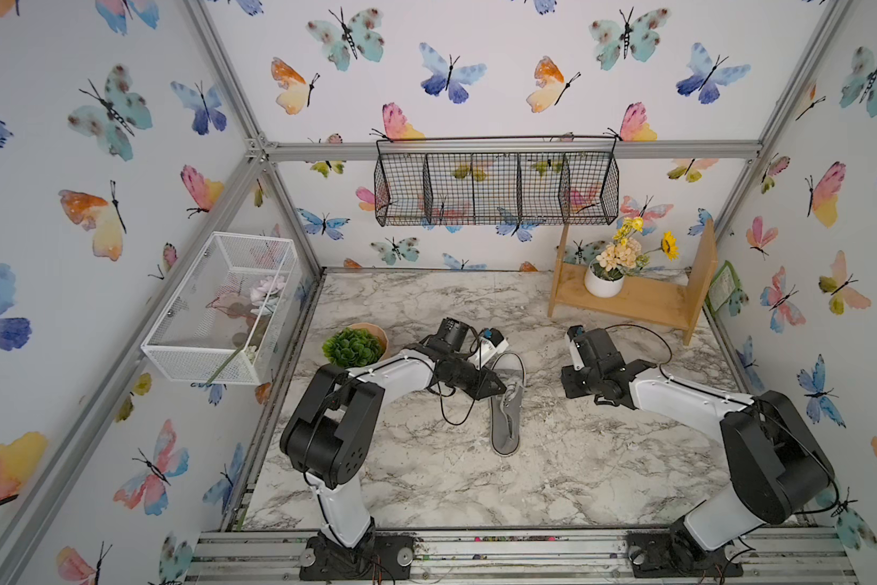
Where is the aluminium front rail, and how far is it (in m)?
(504, 558), 0.763 m
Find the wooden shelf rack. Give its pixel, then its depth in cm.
(677, 300), 106.5 cm
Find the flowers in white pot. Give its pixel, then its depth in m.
(606, 275), 1.021 m
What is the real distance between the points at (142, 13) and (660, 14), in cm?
90.9
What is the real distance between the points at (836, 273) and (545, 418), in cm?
64.7
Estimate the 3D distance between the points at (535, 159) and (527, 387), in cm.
54.5
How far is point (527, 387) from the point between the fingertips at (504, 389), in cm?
8.9
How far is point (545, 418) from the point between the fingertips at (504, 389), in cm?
12.3
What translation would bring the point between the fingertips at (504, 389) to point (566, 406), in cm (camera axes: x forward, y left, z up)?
4.8, -14.9, -5.1
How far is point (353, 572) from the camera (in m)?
0.673
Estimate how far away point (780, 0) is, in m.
0.753
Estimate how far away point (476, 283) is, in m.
1.206
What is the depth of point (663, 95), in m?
0.890
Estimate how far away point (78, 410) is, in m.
0.525
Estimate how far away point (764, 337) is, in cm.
101.8
